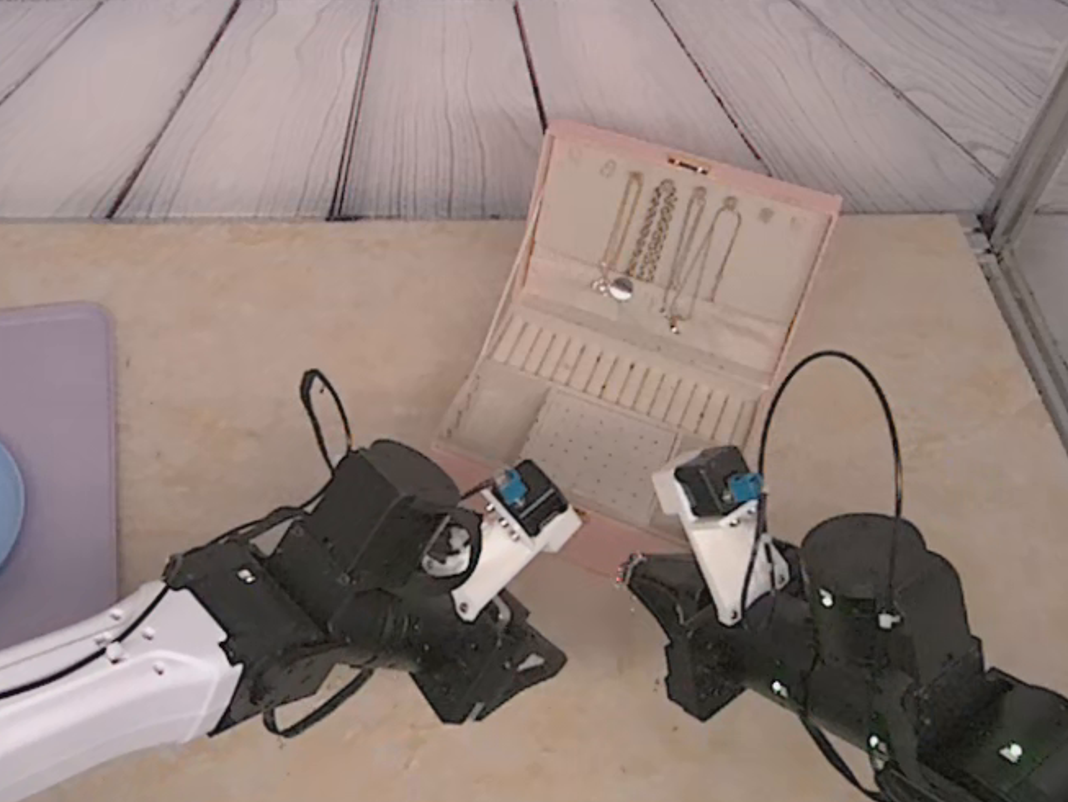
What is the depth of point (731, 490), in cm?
66.1
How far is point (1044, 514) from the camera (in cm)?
102.8
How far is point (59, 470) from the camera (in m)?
1.043
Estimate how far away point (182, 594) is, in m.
0.592
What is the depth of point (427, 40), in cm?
111.1
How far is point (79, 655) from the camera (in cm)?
53.3
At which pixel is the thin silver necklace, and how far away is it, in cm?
(731, 220), 96.1 cm
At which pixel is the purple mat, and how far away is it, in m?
(58, 413), 1.077 m
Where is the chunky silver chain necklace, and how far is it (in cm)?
(648, 251), 100.9 cm
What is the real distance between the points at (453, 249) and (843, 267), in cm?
38.1
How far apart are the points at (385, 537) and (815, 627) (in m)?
0.218
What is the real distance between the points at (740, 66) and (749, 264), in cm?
26.4
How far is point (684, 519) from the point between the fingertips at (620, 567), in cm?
10.7
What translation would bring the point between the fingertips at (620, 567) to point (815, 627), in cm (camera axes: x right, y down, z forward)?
6.1, -0.4, -16.5
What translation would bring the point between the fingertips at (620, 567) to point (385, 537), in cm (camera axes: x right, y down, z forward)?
-15.2, -4.4, -13.9
